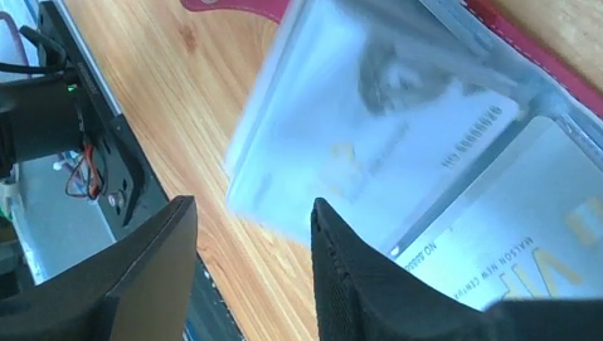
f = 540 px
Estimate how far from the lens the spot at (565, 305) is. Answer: 1.4 inches
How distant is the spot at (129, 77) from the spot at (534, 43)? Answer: 11.1 inches
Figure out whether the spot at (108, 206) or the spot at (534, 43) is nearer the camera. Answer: the spot at (534, 43)
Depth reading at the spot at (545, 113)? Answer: 5.4 inches
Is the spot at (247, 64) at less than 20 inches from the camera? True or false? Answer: true
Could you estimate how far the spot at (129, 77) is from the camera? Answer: 14.1 inches
